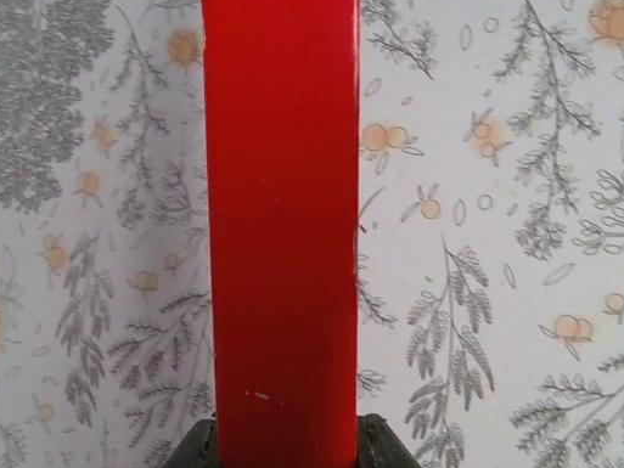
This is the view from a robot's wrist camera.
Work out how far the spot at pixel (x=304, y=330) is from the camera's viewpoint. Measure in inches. 3.2
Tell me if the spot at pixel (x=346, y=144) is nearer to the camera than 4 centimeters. No
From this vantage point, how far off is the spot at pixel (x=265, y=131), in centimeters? 7.9
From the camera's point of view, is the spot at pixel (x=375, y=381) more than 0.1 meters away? Yes
